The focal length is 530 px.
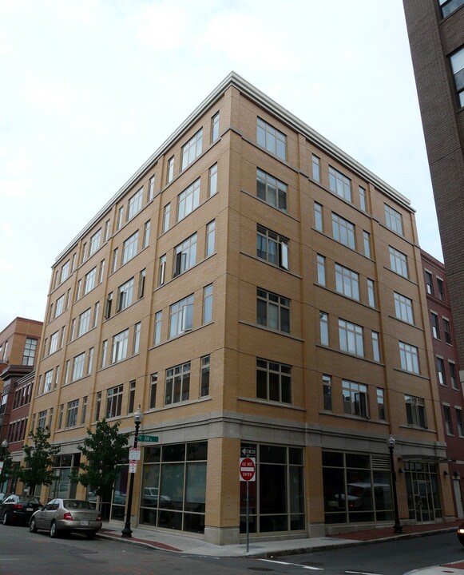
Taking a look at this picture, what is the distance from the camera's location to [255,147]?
87.0 feet

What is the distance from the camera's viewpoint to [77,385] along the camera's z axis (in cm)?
3744

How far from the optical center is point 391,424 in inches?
1152

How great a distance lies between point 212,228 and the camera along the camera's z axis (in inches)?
997

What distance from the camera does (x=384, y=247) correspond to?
3409 cm

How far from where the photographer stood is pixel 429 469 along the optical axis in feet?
103

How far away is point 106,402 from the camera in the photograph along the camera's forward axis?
1257 inches

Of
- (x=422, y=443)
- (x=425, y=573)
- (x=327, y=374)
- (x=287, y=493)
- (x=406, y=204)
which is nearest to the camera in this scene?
(x=425, y=573)

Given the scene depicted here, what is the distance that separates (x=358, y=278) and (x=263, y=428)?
41.8ft

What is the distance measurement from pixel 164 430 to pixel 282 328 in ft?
23.9

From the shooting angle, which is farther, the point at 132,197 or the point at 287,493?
the point at 132,197

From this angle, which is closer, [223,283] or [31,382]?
[223,283]

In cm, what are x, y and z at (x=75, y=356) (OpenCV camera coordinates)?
(-1173, 518, 3947)

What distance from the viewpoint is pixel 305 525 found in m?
22.5

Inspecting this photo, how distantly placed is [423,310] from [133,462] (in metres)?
22.8

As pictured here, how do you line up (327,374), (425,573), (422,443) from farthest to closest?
(422,443), (327,374), (425,573)

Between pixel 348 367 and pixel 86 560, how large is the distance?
17210 millimetres

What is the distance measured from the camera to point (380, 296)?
31828 mm

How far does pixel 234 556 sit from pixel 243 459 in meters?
2.95

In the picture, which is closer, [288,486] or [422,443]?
[288,486]

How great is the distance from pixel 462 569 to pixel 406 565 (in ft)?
6.32

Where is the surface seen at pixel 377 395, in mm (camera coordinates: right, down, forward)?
(8077, 6013, 29266)

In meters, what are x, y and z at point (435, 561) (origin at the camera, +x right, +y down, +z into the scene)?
(6.19, 8.33, 16.00)
